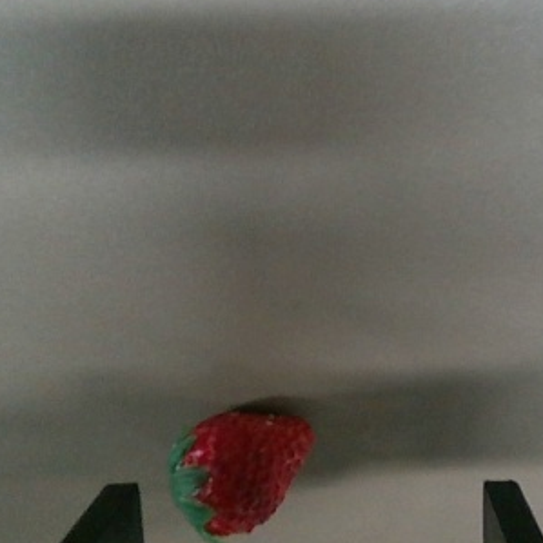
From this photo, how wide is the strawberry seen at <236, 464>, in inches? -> 1.5 inches
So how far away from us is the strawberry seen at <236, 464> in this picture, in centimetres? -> 17.7 centimetres
